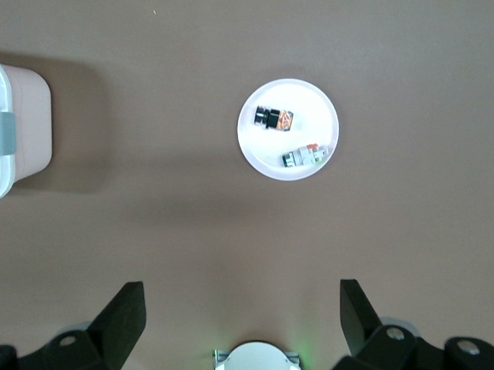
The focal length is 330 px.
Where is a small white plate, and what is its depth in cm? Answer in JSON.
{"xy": [262, 152], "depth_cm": 62.9}
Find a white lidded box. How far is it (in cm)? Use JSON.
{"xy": [18, 127], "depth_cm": 53.1}
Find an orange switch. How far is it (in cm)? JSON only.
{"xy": [274, 117], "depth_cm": 60.5}
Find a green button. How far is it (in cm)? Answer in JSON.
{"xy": [303, 156], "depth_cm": 61.0}
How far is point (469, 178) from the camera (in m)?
0.625
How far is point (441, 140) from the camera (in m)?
0.614
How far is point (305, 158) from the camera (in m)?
0.609
